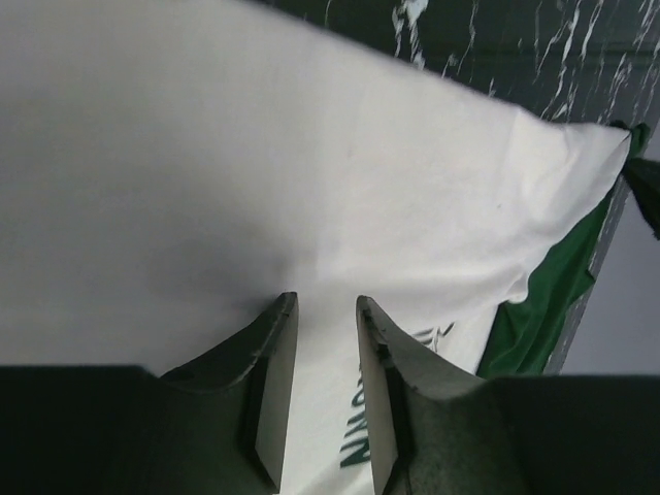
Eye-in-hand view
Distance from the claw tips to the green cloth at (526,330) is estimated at 0.31 metres.
